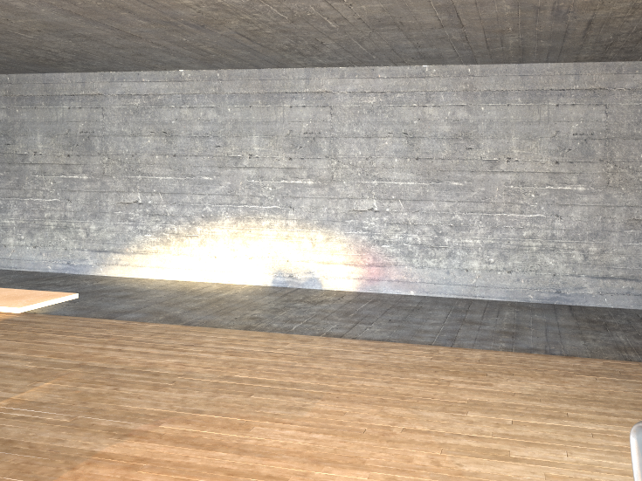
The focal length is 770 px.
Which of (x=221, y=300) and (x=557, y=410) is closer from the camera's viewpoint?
(x=557, y=410)

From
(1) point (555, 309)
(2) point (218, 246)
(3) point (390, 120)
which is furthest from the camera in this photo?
(2) point (218, 246)

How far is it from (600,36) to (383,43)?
193 centimetres

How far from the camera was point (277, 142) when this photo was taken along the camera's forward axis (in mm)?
9099

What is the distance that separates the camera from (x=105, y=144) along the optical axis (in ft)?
31.8

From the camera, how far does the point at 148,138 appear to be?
953cm

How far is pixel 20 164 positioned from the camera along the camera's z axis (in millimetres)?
10019

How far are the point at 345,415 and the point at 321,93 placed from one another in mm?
5515

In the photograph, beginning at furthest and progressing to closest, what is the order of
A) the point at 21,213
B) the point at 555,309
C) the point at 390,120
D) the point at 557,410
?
the point at 21,213
the point at 390,120
the point at 555,309
the point at 557,410

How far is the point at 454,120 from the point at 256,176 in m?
2.42

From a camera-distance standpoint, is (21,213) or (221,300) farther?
(21,213)

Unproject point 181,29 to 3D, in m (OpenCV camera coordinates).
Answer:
(-1.24, -1.87, 6.68)

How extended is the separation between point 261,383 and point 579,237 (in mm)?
4912

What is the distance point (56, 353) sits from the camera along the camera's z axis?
522cm

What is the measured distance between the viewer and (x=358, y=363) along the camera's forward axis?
17.0ft

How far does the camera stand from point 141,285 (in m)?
9.01

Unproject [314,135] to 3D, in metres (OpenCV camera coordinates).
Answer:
(-0.08, -1.23, 8.98)

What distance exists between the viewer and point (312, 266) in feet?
29.9

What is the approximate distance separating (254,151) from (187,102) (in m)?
1.07

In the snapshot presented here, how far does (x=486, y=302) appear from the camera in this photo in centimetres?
842

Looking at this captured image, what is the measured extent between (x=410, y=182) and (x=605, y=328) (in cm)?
268

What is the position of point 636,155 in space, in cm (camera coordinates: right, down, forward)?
(330, -89, 811)

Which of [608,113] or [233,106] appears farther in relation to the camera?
[233,106]
